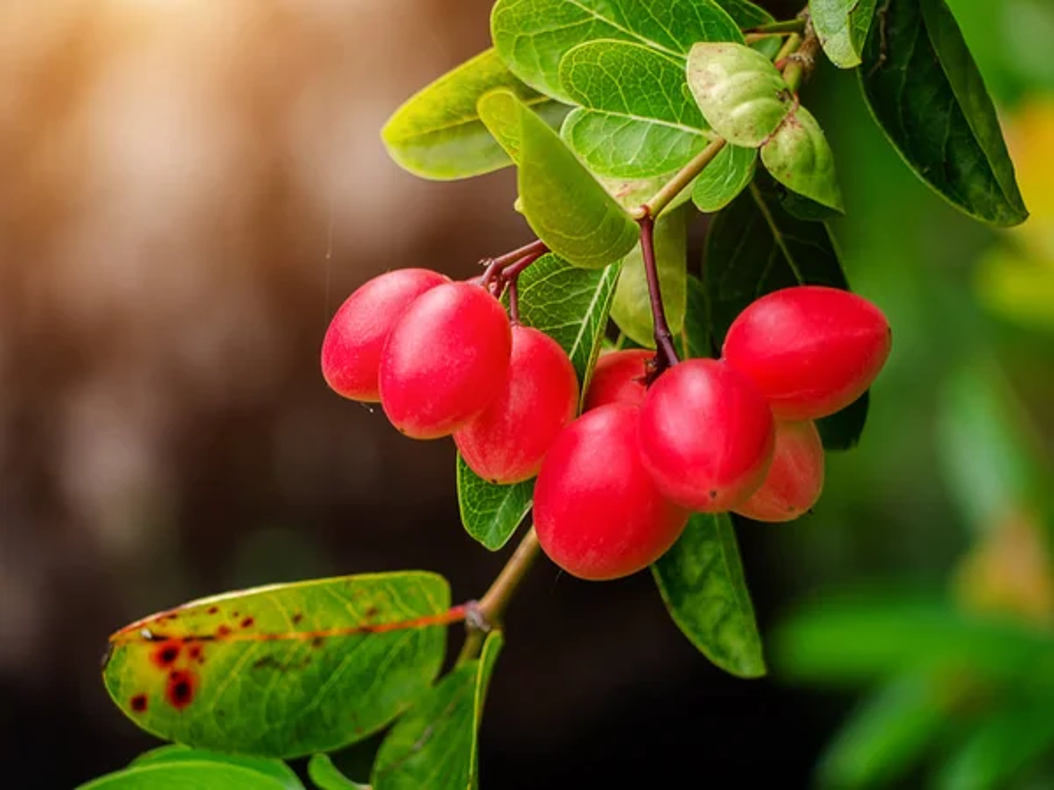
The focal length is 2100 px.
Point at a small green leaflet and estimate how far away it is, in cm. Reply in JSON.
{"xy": [283, 664], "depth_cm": 28.0}
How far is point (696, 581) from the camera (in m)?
0.282
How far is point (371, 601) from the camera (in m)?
0.290
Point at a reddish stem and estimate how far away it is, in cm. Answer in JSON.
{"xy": [656, 299], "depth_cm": 23.8}
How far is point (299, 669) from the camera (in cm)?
28.3
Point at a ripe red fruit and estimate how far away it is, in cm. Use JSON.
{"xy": [603, 499], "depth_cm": 23.0}
